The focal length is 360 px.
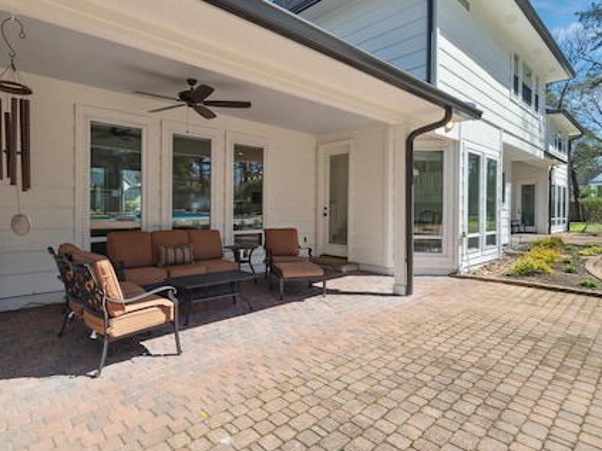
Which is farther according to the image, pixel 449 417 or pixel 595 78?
pixel 595 78

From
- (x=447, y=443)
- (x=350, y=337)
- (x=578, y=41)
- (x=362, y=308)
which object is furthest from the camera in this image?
(x=578, y=41)

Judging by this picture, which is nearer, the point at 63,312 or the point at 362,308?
the point at 63,312

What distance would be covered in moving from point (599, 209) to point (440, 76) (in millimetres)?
20913

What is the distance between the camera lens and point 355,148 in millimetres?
7682

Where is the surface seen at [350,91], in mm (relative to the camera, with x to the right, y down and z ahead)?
(593, -1676, 4522)

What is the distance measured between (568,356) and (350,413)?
246 centimetres

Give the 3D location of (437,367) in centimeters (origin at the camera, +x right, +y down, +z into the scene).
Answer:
(115, 122, 336)

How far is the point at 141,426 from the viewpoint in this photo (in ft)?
7.48

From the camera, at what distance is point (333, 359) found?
3.42 m

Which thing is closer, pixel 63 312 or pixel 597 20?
pixel 63 312

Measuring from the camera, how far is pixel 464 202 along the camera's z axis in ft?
24.8

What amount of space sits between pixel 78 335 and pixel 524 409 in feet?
13.1

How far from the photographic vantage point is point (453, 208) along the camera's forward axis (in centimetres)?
722

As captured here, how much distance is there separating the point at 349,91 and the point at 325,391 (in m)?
3.39

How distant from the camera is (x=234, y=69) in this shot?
3342 millimetres

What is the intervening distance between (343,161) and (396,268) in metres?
3.09

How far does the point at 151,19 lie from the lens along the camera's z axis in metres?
2.63

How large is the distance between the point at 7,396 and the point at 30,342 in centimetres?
110

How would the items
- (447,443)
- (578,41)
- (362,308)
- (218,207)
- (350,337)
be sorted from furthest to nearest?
(578,41) → (218,207) → (362,308) → (350,337) → (447,443)

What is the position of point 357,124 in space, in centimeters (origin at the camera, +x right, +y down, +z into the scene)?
(107, -200, 719)

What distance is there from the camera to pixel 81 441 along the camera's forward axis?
82.4 inches

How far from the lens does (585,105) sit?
24314mm
